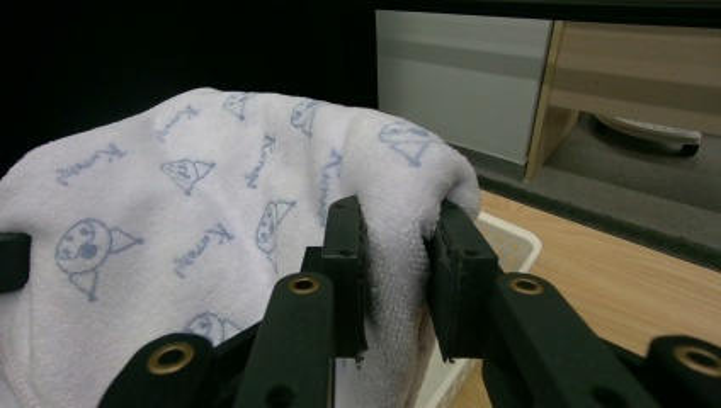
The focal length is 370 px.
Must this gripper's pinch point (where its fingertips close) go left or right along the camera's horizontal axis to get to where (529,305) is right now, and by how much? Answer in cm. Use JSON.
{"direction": "right", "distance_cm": 2.1}

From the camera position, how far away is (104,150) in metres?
0.158

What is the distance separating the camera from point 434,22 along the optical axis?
1324mm

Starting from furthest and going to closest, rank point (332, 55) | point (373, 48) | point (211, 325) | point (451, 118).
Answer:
1. point (451, 118)
2. point (373, 48)
3. point (332, 55)
4. point (211, 325)

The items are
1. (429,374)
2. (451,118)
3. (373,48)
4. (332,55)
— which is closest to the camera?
(429,374)

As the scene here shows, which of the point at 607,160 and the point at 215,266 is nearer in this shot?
the point at 215,266

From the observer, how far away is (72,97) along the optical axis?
73.1 centimetres

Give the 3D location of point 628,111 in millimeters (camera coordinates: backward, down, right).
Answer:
(-1156, -291, 847)

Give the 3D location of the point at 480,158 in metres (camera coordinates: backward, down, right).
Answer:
(-1.530, -0.185, 0.499)

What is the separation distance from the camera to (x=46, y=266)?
0.130 meters

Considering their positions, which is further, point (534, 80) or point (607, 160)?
point (607, 160)

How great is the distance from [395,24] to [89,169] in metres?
1.451

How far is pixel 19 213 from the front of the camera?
13.1cm

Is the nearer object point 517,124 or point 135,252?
point 135,252

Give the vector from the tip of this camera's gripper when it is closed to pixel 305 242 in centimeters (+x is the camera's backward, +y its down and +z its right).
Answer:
(-1.1, 0.6, -2.7)

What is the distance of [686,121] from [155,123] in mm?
1414

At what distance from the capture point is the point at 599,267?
1.250 feet

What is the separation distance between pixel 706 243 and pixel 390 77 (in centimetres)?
122.2

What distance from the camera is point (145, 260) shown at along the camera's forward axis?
136 millimetres

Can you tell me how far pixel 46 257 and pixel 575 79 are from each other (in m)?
1.399

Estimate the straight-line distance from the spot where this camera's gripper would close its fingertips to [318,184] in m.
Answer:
0.026

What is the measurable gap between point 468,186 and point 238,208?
93mm

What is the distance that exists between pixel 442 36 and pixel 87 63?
108.8 centimetres

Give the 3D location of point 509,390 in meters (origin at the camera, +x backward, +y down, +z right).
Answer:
(-0.066, 0.034, 0.027)

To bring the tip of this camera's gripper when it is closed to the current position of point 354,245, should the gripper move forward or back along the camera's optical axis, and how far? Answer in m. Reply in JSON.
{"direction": "back", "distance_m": 0.034}

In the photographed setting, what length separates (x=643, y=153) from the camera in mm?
1523

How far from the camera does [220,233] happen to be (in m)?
0.143
